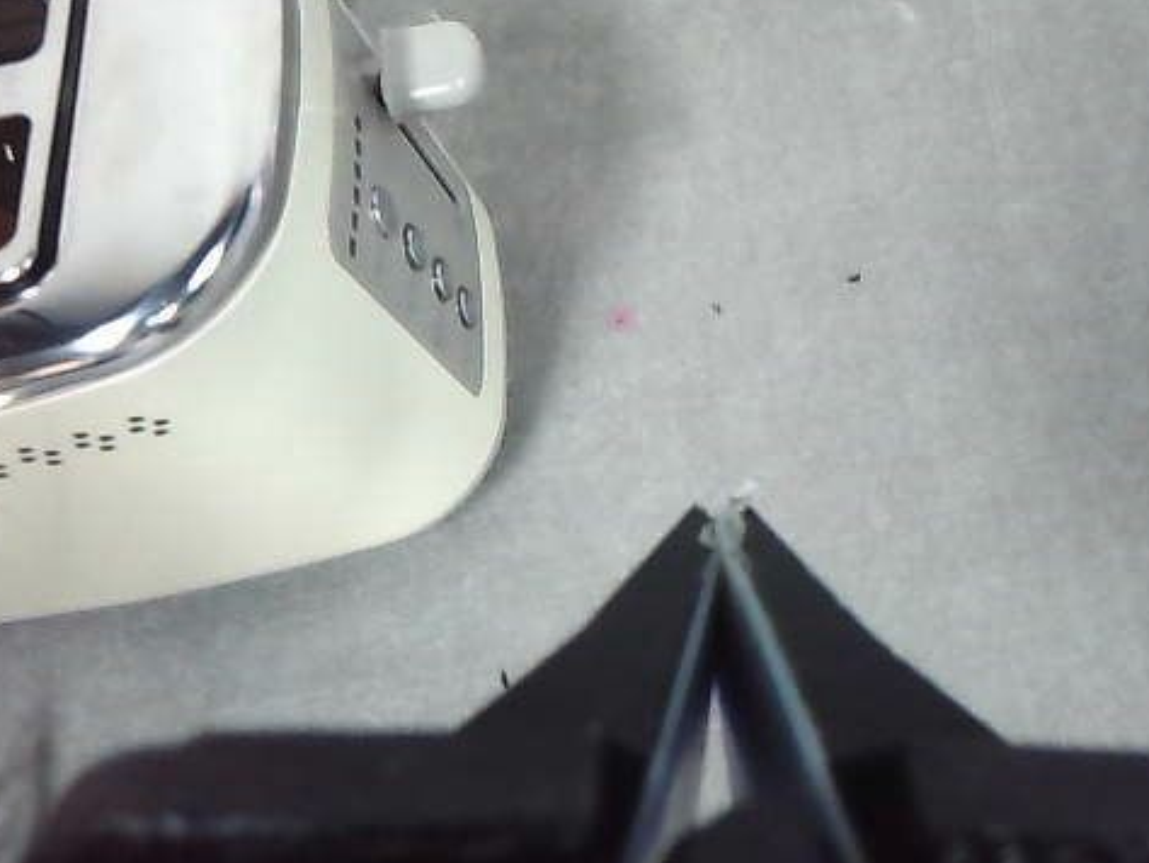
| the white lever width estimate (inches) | 1.1 |
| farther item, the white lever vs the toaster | white lever |
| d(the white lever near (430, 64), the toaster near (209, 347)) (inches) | 4.1 |
